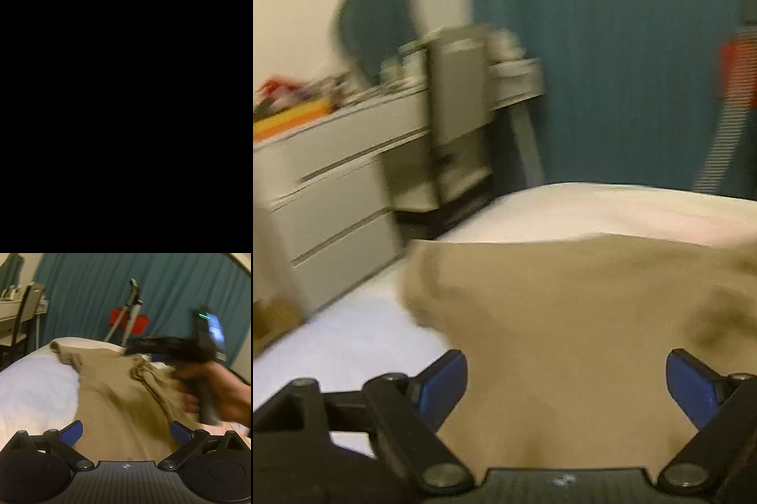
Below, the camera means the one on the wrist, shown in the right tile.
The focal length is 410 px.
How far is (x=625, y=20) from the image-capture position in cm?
126.3

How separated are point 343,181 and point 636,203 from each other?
982mm

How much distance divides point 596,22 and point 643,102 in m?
0.352

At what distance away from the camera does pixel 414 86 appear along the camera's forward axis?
4.016 feet

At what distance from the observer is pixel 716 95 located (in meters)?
1.182

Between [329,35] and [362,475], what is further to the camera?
[329,35]

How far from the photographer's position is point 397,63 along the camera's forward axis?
1.539m

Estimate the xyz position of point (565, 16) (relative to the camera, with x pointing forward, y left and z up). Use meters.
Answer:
(1.399, -0.202, 0.910)

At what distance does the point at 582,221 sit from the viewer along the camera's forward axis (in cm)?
42.5

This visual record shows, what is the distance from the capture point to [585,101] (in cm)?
153.1

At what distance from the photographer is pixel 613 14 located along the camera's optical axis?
50.36 inches

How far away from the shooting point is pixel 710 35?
109.6 cm

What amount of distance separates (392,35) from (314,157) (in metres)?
0.777

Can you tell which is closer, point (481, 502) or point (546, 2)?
point (481, 502)

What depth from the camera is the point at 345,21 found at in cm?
137.1

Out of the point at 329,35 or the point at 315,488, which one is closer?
the point at 315,488

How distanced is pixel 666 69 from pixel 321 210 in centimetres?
120.6

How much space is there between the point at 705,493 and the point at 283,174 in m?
1.210

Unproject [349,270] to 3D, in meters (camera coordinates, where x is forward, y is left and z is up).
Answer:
(1.257, 0.497, -0.055)

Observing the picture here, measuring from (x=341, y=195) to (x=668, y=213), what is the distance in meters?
1.027

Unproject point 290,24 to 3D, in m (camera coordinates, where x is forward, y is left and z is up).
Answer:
(1.241, 0.845, 0.852)
